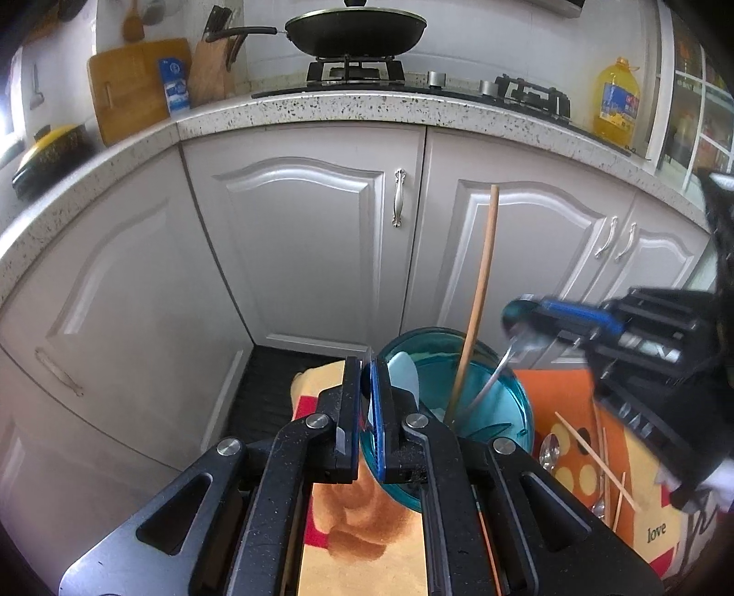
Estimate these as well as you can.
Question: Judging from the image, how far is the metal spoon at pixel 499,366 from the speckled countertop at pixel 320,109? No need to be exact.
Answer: 39 cm

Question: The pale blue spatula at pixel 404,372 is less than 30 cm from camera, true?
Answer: yes

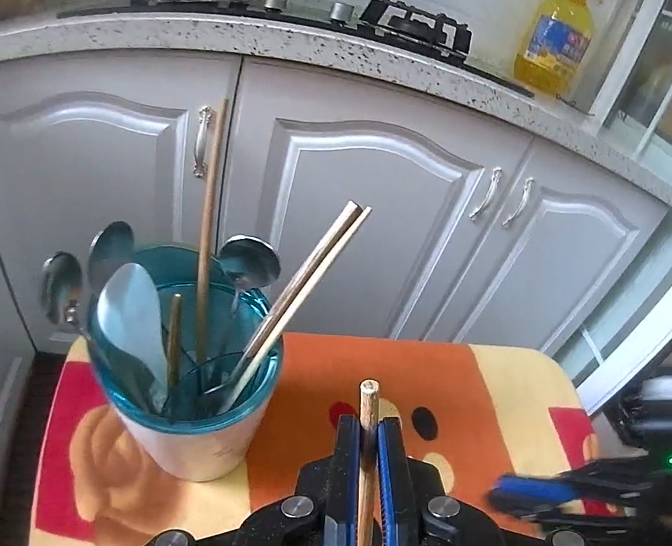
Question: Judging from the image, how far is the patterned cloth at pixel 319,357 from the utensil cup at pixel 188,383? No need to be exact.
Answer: 17 cm

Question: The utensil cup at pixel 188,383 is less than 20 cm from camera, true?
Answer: no

